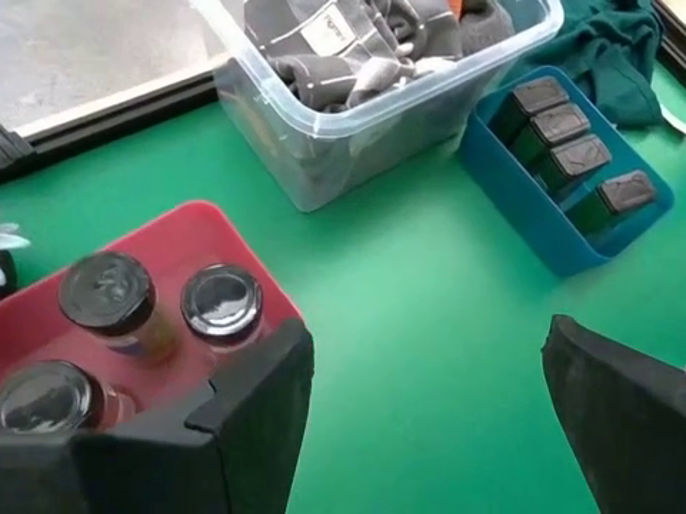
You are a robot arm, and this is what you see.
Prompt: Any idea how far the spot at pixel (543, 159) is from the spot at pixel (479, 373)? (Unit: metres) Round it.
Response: roughly 0.19 metres

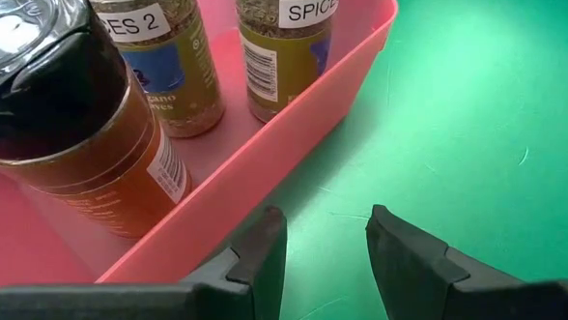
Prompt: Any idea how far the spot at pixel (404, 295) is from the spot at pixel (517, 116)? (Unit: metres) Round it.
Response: roughly 0.18 metres

